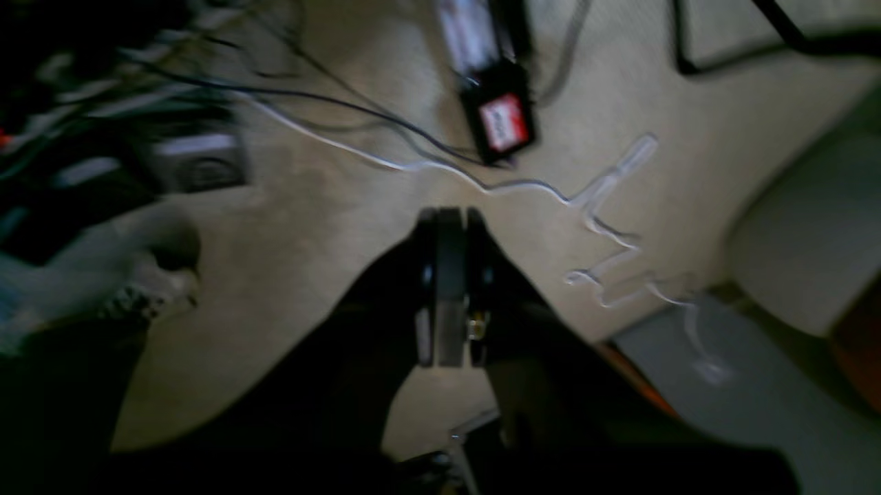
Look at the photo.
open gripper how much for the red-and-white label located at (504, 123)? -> About 6.3 cm across.
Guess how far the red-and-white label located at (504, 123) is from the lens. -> Roughly 57.6 cm.
